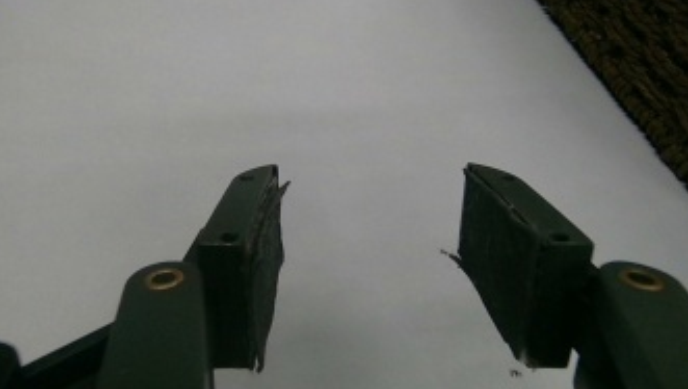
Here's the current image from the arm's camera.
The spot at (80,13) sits 20.4 centimetres from the camera.
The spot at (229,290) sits 7.3 centimetres from the camera.
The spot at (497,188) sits 9.1 centimetres from the camera.
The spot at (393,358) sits 13.5 centimetres from the camera.
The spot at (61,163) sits 15.7 centimetres from the camera.
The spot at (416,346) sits 13.8 centimetres from the camera.
